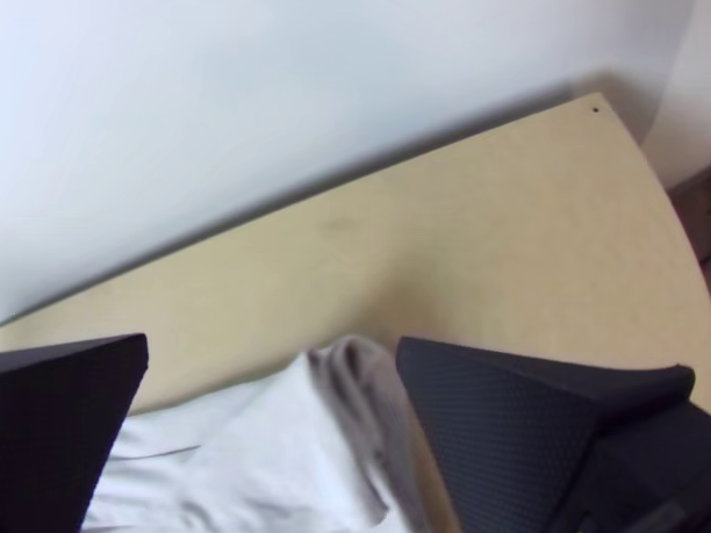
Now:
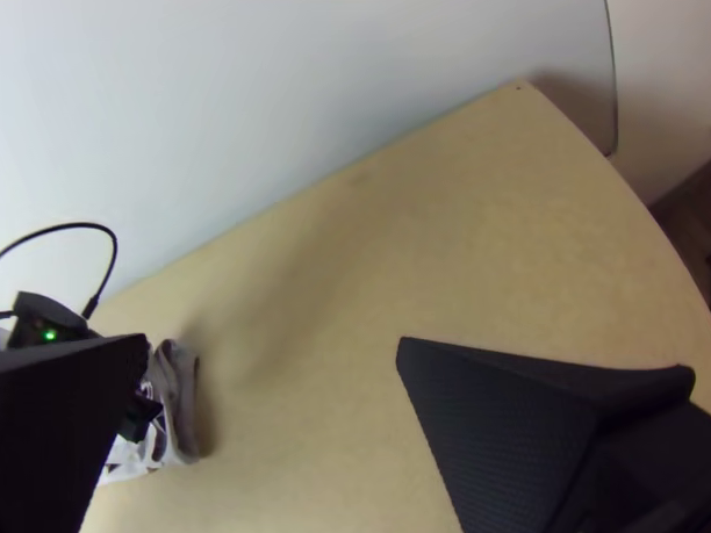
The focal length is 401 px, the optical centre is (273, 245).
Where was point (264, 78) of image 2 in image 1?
[171, 56]
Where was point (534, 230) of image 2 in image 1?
hidden
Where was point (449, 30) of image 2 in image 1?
[519, 1]
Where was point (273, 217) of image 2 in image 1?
[191, 266]
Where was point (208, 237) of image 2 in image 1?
[102, 270]
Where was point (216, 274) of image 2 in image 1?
hidden
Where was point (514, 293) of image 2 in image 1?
hidden
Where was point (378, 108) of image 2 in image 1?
[374, 107]
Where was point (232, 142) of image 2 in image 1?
[120, 160]
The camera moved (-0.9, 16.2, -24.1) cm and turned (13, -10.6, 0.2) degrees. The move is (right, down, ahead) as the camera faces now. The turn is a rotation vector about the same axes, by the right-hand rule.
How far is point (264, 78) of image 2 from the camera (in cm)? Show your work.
Same point in image 1: (171, 56)
Lens distortion: too large to triangulate
Estimated depth ≈ 52.1 cm
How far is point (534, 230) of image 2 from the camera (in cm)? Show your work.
Same point in image 1: hidden, so can't triangulate
Estimated depth ≈ 37.0 cm
